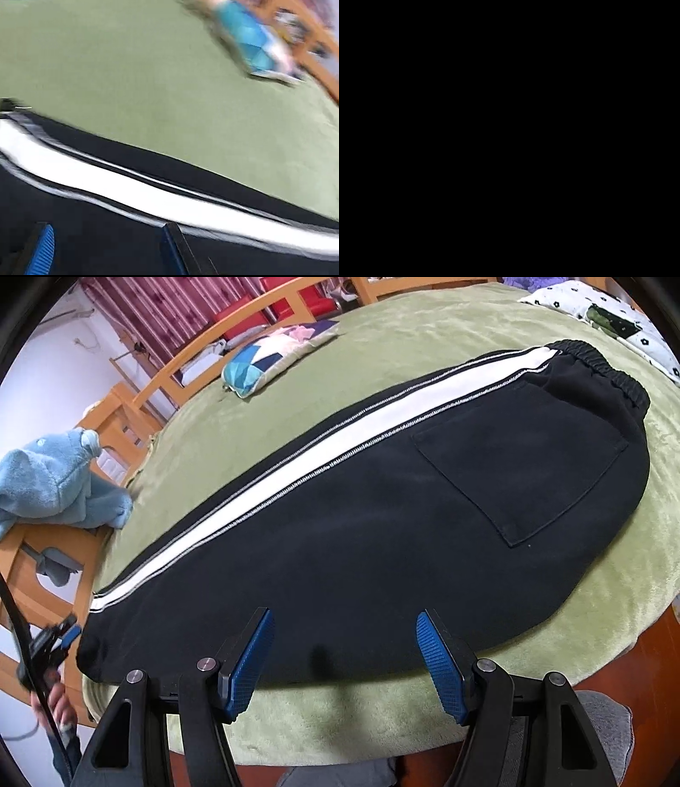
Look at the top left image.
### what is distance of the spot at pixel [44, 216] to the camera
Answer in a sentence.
From the viewpoint of this photo, the spot at pixel [44, 216] is 17.2 centimetres away.

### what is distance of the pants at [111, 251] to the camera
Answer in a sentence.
From the viewpoint of this photo, the pants at [111, 251] is 18.6 centimetres away.

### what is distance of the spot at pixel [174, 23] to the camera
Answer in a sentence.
From the viewpoint of this photo, the spot at pixel [174, 23] is 61.8 centimetres away.

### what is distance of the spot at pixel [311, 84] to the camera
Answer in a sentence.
From the viewpoint of this photo, the spot at pixel [311, 84] is 117.8 centimetres away.

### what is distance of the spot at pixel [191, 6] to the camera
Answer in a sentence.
From the viewpoint of this photo, the spot at pixel [191, 6] is 78.2 centimetres away.

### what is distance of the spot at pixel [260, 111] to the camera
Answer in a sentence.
From the viewpoint of this photo, the spot at pixel [260, 111] is 56.1 centimetres away.

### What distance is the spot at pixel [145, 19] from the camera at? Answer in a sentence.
The spot at pixel [145, 19] lies at roughly 53.8 centimetres from the camera.

